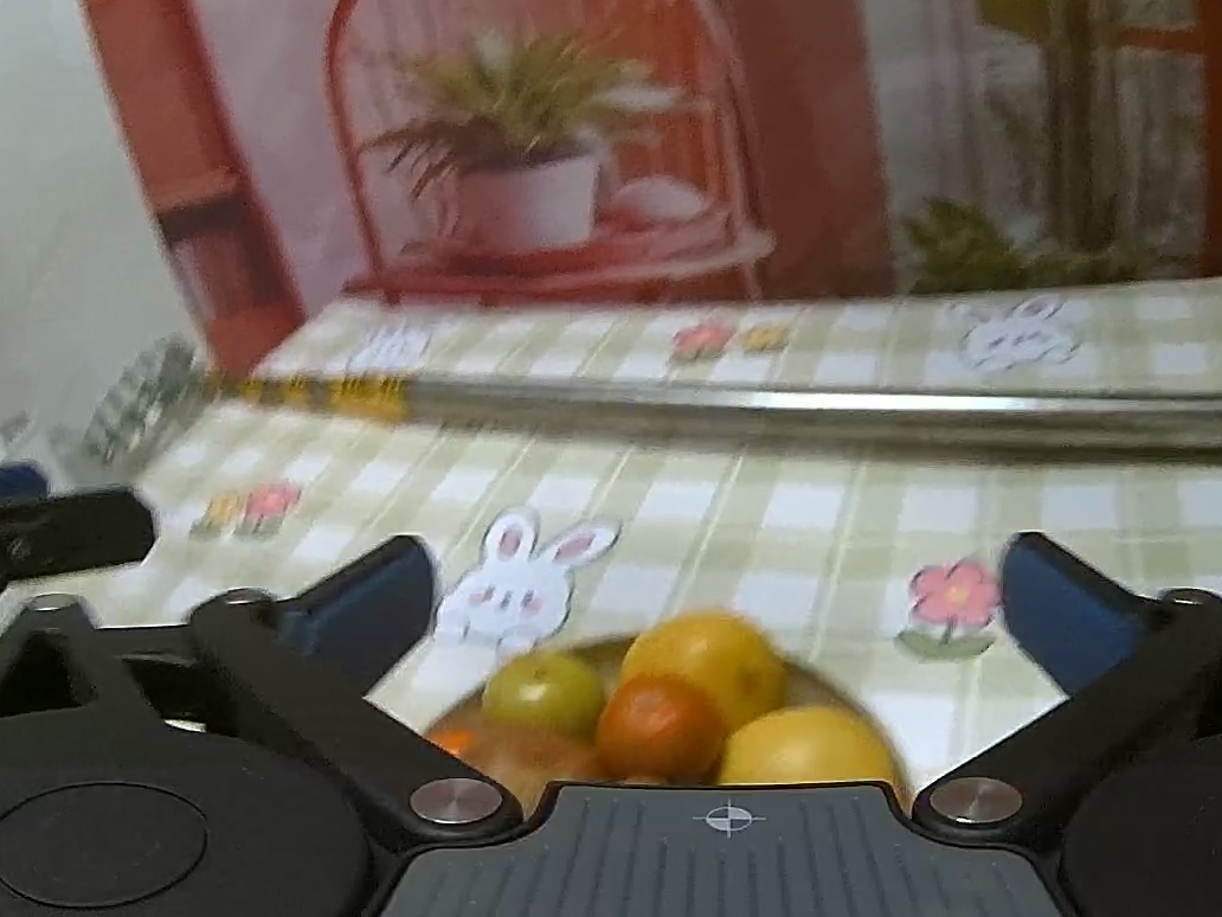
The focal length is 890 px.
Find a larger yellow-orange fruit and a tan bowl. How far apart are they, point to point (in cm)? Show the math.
Larger yellow-orange fruit: pixel (707, 656), depth ≈ 29.1 cm
Tan bowl: pixel (814, 686), depth ≈ 30.7 cm
Difference across the image ≈ 4.3 cm
Depth difference = 30.7 - 29.1 = 1.6 cm
Straight-line distance = √(difference across the image² + depth difference²) = √(4.3² + 1.6²) = 4.6 cm
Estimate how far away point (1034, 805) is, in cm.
5.8
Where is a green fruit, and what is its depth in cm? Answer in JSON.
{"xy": [541, 692], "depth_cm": 30.1}
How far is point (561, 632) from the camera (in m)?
0.398
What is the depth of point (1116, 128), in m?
0.712
